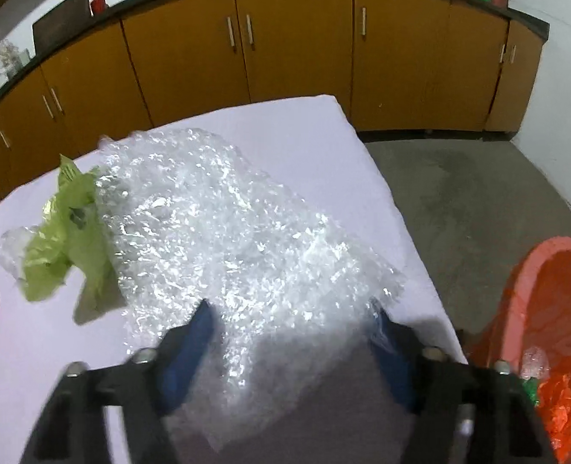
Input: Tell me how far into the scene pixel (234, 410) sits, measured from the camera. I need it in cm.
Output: Roughly 9.2 cm.
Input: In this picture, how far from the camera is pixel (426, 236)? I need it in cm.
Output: Roughly 75.2 cm from the viewpoint.
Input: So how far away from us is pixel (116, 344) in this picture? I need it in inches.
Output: Estimated at 4.6 in.
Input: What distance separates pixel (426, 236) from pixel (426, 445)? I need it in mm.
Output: roughly 830 mm
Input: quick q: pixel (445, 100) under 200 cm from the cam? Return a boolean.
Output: true
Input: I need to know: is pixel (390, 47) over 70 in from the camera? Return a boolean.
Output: false
